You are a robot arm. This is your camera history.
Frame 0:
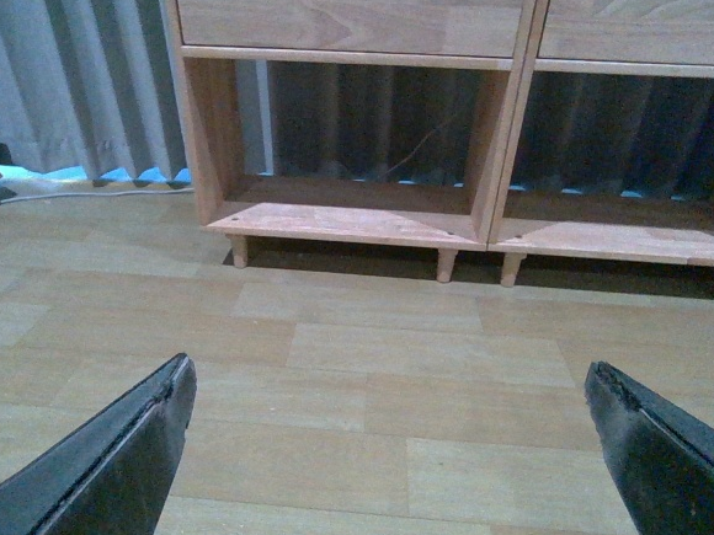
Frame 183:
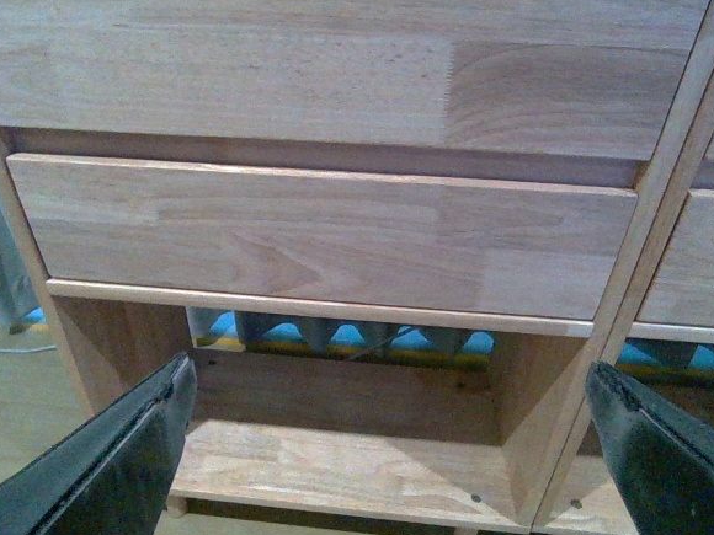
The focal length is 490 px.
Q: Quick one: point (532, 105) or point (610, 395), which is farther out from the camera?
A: point (532, 105)
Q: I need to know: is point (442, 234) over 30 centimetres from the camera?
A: Yes
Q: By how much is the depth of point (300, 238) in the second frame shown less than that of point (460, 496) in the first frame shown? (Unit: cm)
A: 21.9
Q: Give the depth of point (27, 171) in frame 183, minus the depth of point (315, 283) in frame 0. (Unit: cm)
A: -64.9
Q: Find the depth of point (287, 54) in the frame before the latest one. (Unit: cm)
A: 82.7
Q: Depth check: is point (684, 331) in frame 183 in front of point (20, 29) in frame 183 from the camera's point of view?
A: No
